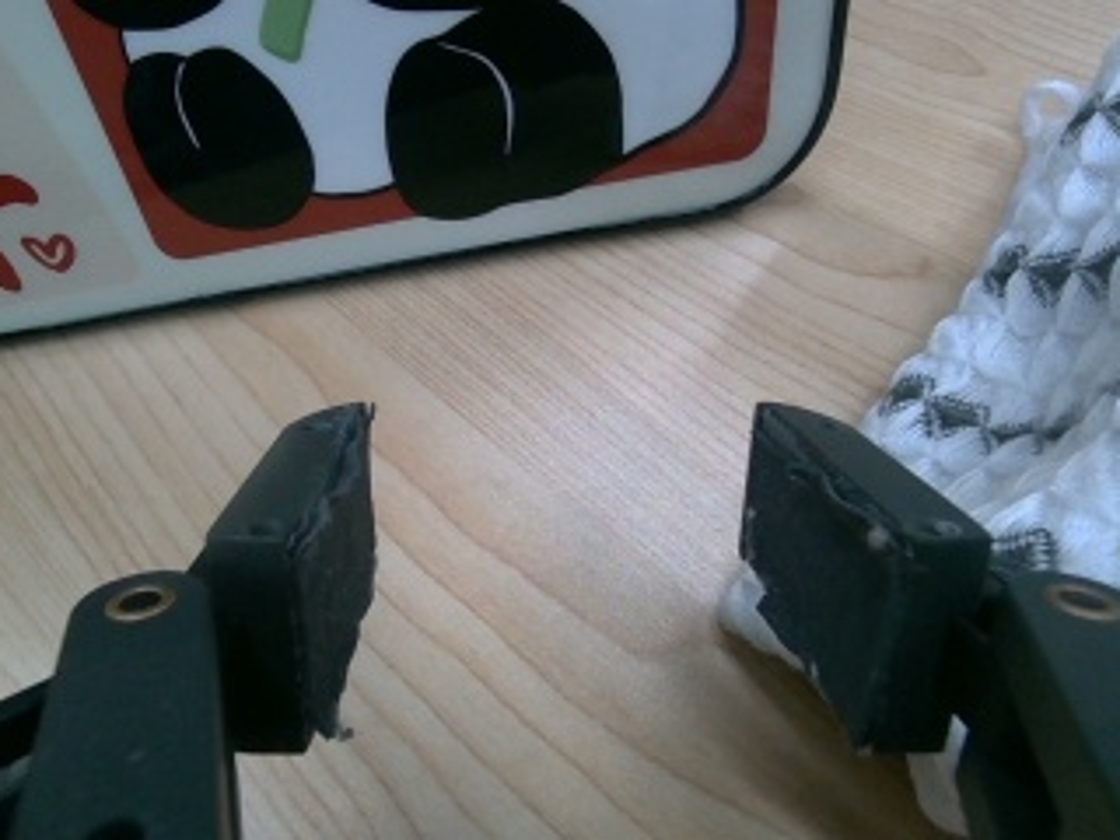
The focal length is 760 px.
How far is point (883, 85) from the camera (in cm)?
19.1
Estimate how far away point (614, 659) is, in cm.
14.7
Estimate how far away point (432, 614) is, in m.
0.157
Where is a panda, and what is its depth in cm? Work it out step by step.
Position in the image: (470, 103)
Edge pixels: (127, 115), (698, 115)
Size in the image = 698 - 127 = 571 px
Real size ≈ 12.1 cm
Distance = focal length · real size / size in the image = 760 · 12.1 / 571 = 16.1 cm
